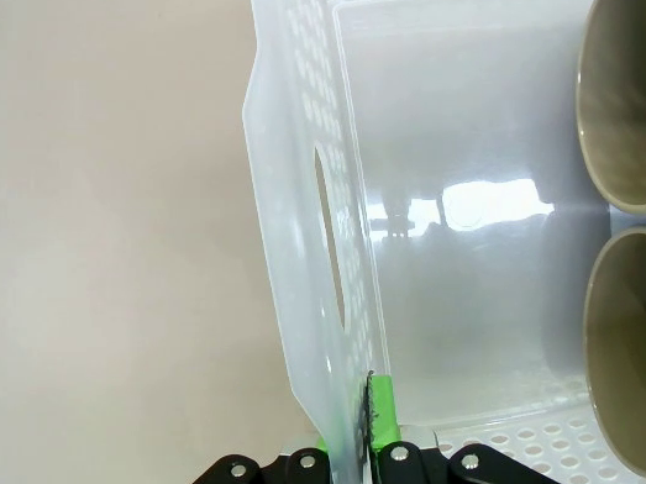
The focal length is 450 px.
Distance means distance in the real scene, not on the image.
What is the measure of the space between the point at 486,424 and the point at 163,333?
0.562 ft

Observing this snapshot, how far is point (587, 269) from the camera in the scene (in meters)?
0.176

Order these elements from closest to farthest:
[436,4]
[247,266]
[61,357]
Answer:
[436,4], [247,266], [61,357]

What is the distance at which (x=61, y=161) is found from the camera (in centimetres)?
22.7

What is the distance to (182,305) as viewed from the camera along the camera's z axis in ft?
0.721

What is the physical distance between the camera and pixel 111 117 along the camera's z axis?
21.5 centimetres

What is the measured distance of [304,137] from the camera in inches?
4.17

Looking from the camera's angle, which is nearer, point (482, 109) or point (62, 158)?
point (482, 109)

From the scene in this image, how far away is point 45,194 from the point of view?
0.765ft

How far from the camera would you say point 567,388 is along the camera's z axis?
7.26 inches

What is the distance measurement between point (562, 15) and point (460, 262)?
0.124 meters

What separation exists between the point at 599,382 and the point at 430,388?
0.081m

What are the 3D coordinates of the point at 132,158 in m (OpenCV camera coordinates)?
(-0.098, -0.044, 0.215)

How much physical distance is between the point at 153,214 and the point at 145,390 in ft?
0.336

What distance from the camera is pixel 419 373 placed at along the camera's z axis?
0.647 ft

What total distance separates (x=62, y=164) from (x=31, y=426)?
20.2 cm

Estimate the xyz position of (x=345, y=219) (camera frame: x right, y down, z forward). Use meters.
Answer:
(0.008, -0.009, 0.171)

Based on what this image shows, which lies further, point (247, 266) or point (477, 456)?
point (247, 266)

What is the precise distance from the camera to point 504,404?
191 millimetres

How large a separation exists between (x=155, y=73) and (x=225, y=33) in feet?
0.138

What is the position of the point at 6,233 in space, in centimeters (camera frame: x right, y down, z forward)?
(-21.1, -0.8, 24.6)

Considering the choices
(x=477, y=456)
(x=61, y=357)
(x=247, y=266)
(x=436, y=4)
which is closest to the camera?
(x=477, y=456)
